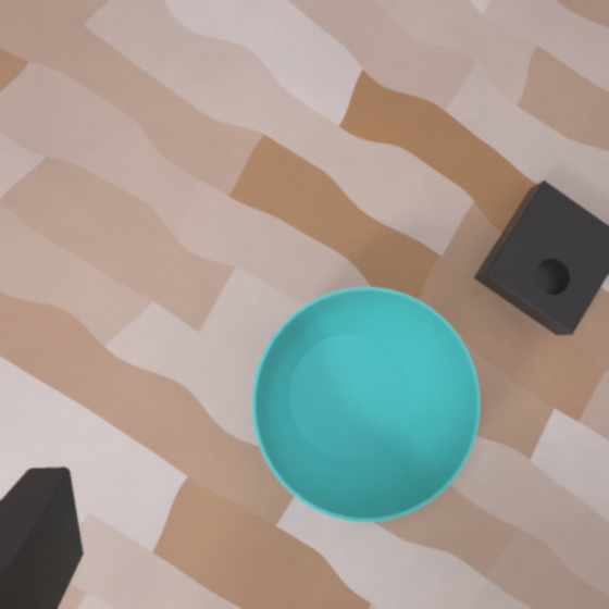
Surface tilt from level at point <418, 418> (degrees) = 43°
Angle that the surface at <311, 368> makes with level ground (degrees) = 0°
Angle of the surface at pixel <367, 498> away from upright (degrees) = 21°
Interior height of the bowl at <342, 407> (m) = 0.043 m
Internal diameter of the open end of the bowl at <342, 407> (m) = 0.106 m
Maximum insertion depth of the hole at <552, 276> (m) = 0.010 m
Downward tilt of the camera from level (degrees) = 82°
